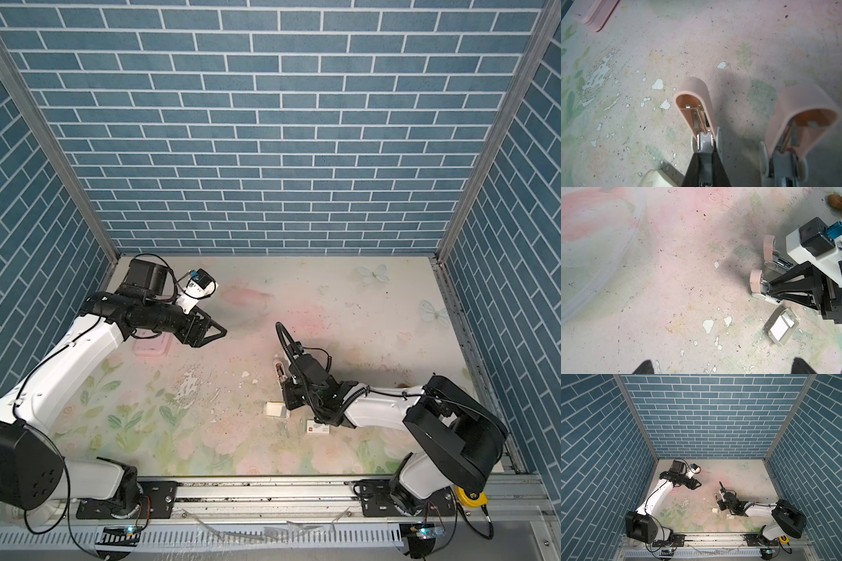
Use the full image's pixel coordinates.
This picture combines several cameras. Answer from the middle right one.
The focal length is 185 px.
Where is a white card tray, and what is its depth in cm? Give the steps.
Pixel: (782, 326)
Edges: (776, 320), (792, 332)
Size in the image = √((792 - 776)² + (332 - 320)²) = 20 px
True size ≈ 3.8 cm
Distance from the camera = focal length · true size / size in the image = 185 · 3.8 / 20 = 35.1 cm
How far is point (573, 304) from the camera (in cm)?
26.2
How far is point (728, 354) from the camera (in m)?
0.303
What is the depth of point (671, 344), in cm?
28.3
